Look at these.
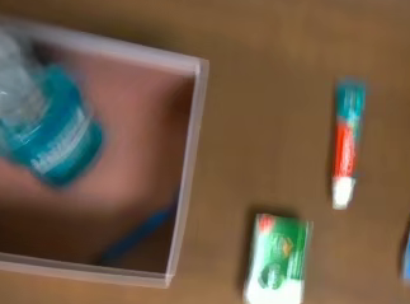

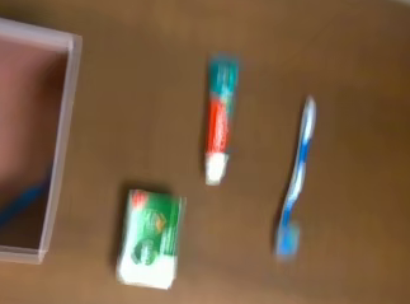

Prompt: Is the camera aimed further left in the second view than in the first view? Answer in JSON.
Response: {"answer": "no"}

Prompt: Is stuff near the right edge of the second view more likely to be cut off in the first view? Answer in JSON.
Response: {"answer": "yes"}

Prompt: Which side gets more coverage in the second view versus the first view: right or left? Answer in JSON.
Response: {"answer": "right"}

